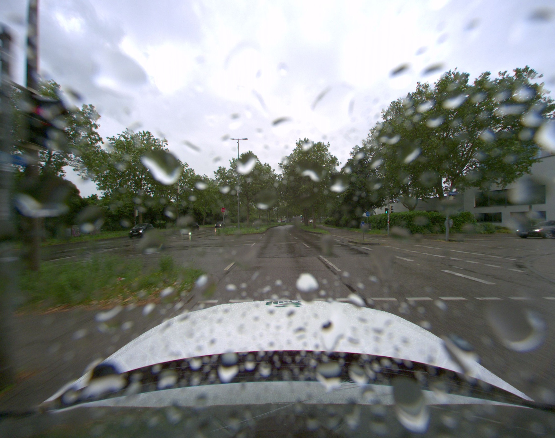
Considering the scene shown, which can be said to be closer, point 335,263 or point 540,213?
point 335,263

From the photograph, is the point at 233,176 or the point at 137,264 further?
the point at 233,176

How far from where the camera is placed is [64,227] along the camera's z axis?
2735 centimetres

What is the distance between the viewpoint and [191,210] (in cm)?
5634

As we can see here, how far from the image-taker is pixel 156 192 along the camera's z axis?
34.1 metres

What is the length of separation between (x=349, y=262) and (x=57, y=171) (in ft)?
79.2

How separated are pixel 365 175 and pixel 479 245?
29605mm

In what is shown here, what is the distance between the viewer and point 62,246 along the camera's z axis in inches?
706

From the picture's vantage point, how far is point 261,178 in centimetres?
3387

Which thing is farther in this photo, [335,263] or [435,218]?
[435,218]

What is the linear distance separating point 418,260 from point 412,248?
373 centimetres

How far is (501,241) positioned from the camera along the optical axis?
14.3 m

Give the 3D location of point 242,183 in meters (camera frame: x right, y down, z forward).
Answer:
(-5.21, -5.29, 32.60)

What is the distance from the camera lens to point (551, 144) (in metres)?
23.8

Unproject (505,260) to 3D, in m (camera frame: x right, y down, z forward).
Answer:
(8.67, 1.56, 8.15)

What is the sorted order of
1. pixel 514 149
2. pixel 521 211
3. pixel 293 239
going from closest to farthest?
pixel 293 239 < pixel 514 149 < pixel 521 211

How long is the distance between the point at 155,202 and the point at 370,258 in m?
39.0

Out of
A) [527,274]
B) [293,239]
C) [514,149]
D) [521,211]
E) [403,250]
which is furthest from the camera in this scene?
[521,211]

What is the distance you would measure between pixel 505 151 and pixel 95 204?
165 ft

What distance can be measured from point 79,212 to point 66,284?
93.8 ft

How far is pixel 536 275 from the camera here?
606 centimetres

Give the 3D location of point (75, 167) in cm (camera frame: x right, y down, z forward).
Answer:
(-1911, -488, 2097)

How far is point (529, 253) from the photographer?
32.3 ft
